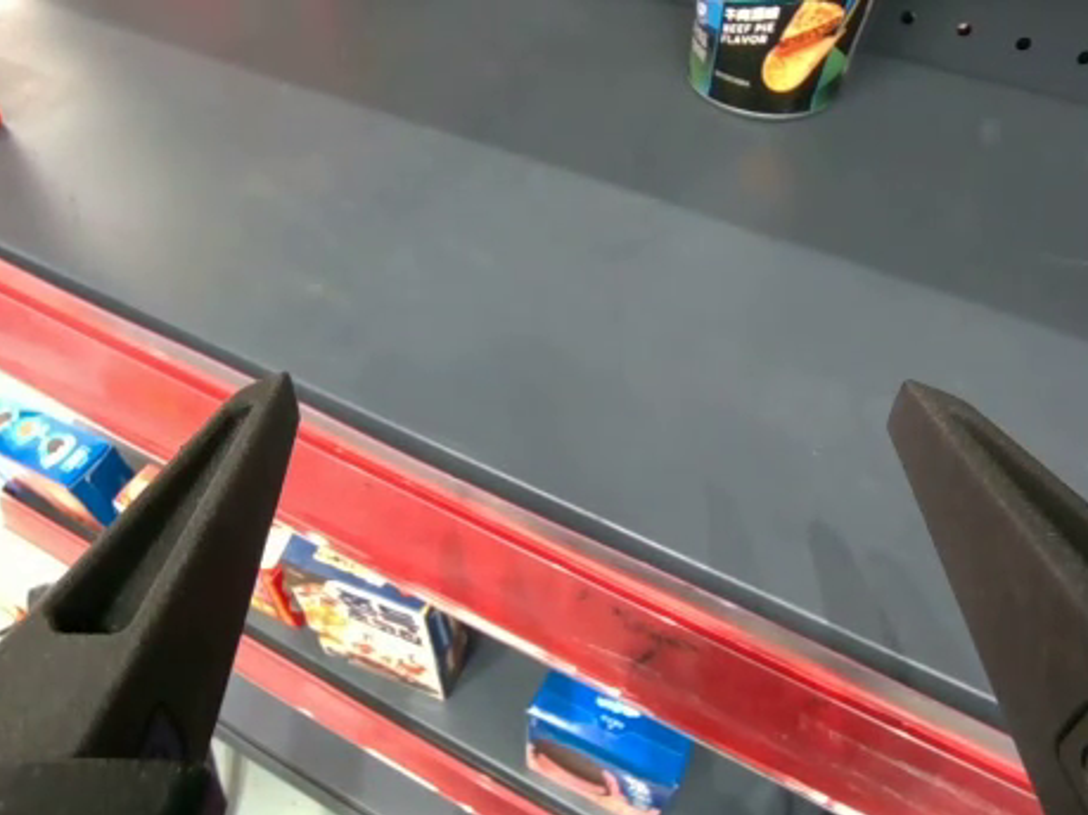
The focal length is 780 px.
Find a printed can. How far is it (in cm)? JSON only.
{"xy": [771, 46], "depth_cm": 32.4}
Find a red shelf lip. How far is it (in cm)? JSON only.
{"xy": [871, 749], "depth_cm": 20.2}
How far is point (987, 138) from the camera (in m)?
0.341
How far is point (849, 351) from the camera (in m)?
0.265
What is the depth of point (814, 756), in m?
0.213
